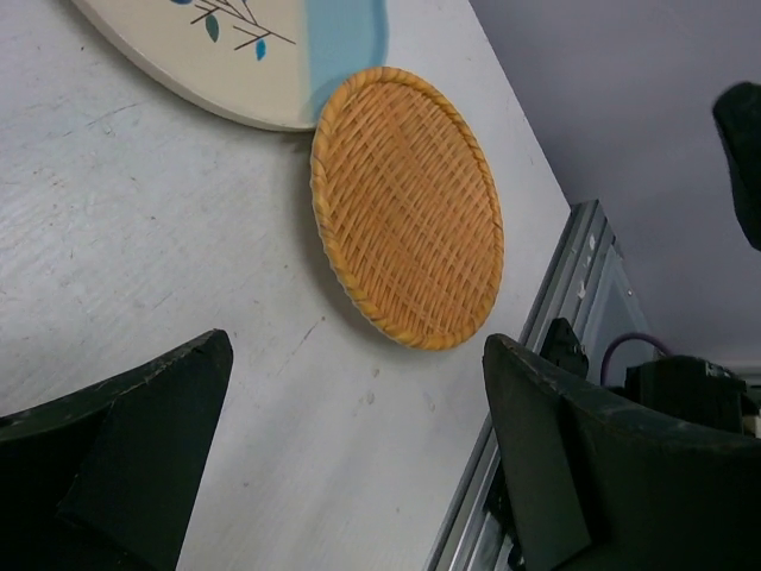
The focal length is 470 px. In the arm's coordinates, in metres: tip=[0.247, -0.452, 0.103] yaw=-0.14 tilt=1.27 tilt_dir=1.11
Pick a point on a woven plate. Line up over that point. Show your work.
Woven plate: at (408, 214)
Going straight down, the gripper lands at: (220, 360)
Gap right in the picture ≈ 0.116 m
Gap up in the picture ≈ 0.102 m
Picture right, in the arm's axes = (cos(yaw), sin(yaw)) = (cos(-0.14), sin(-0.14)) = (0.990, -0.140)
Picture up, in the arm's axes = (-sin(yaw), cos(yaw)) = (0.140, 0.990)
Move = gap right × picture right + gap up × picture up = 0.116 × (0.990, -0.140) + 0.102 × (0.140, 0.990) = (0.129, 0.085) m
Goal = tip + move = (0.247, -0.452) + (0.129, 0.085) = (0.376, -0.367) m
Distance to move = √(0.129² + 0.085²) = 0.154 m
Lined up already (within 0.02 m)? 0.154 ≥ 0.02, so no
